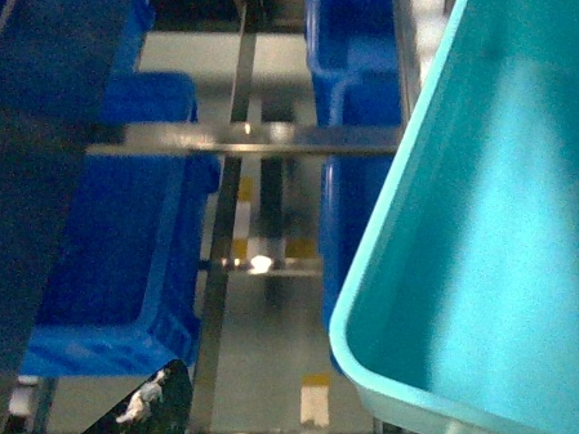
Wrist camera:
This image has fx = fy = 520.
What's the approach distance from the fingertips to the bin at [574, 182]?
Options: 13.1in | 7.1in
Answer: 7.1in
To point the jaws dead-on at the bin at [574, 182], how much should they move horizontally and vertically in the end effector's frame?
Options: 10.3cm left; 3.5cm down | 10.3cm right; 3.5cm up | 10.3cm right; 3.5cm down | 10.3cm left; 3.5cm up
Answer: 10.3cm right; 3.5cm down
